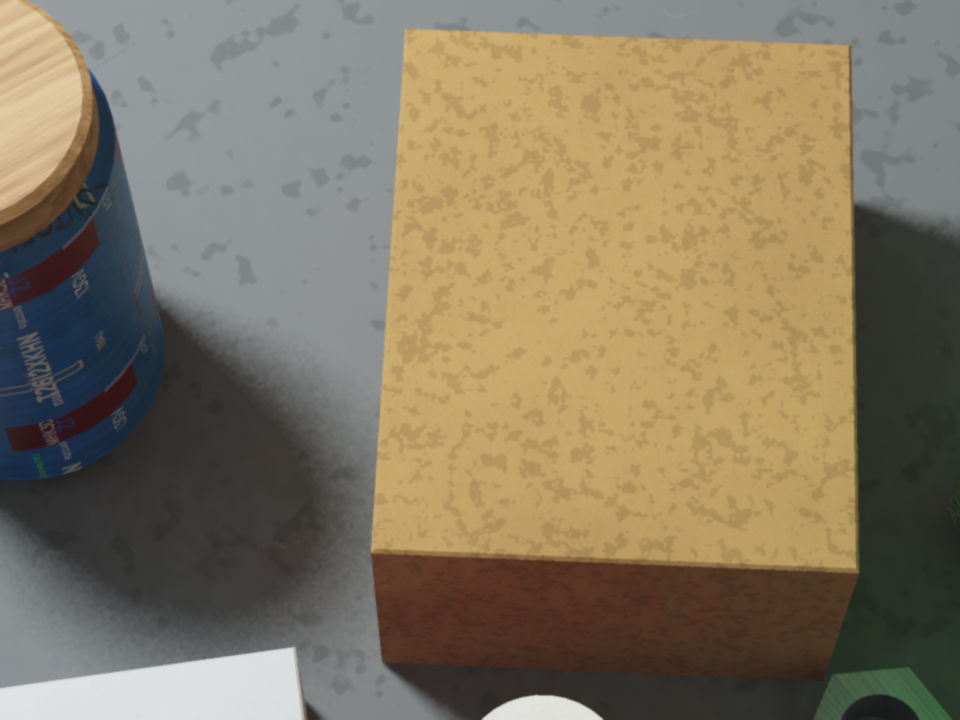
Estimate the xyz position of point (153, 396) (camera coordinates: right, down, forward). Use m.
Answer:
(-0.083, 0.009, 0.713)

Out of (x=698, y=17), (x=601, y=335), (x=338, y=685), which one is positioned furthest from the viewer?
(x=698, y=17)

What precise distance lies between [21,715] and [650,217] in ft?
0.611

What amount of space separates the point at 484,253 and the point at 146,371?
9.9 cm

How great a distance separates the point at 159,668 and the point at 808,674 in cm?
15.8

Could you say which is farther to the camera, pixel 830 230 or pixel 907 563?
pixel 907 563

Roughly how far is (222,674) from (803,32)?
251mm

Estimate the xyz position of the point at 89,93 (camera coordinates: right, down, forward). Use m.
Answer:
(-0.085, -0.058, 0.607)

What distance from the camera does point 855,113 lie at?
2.483ft

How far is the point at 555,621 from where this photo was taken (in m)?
0.657

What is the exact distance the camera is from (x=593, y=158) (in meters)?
0.665

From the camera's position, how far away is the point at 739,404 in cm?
63.8

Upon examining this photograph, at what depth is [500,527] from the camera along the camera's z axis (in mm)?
625

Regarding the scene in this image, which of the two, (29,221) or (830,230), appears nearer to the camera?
(29,221)

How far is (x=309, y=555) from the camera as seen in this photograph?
2.304 ft

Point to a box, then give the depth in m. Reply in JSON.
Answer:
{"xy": [619, 357], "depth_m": 0.643}

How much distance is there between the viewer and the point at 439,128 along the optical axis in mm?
669

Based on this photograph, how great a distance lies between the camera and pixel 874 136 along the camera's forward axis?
75.4 centimetres
